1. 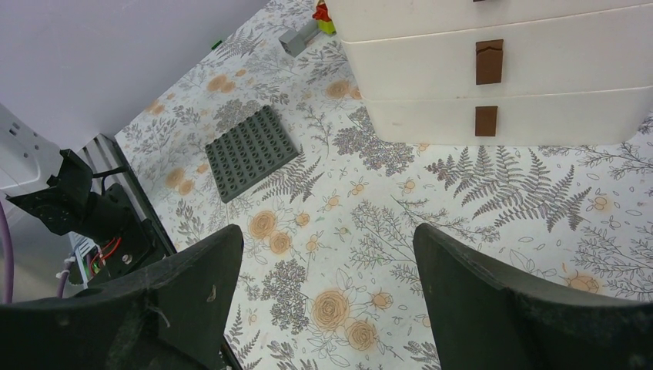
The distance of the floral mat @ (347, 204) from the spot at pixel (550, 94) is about 231 mm.
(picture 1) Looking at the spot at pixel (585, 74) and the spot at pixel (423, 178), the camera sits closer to the spot at pixel (585, 74).
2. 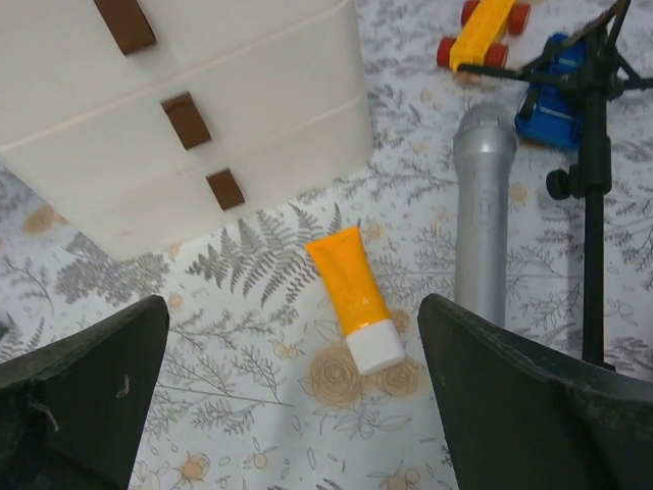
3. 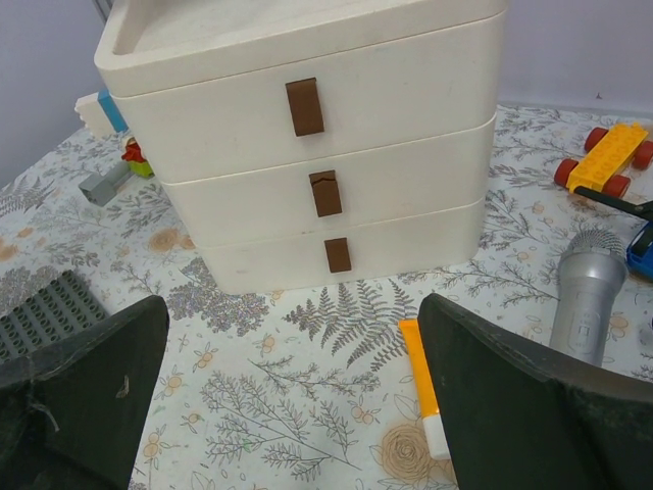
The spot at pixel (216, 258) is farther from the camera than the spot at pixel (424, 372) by 58 mm.
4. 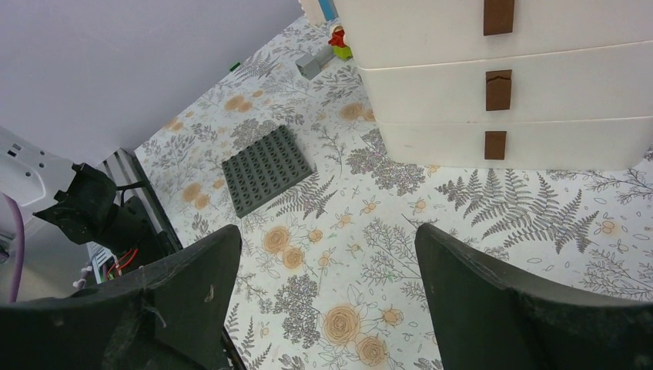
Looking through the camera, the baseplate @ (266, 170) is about 518 mm away.
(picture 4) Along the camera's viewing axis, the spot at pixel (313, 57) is 617 mm out.
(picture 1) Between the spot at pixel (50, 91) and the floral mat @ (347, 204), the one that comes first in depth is the floral mat @ (347, 204).
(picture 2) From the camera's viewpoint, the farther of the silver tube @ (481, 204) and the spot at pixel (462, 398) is the silver tube @ (481, 204).
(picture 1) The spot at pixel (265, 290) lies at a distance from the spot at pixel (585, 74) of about 369 mm.
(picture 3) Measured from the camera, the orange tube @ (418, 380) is 352 mm away.
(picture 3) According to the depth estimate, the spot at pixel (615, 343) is 362 mm from the camera.
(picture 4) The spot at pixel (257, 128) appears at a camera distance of 604 mm.
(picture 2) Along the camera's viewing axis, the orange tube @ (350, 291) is 323 mm out.
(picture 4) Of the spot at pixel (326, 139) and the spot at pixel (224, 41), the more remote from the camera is the spot at pixel (224, 41).
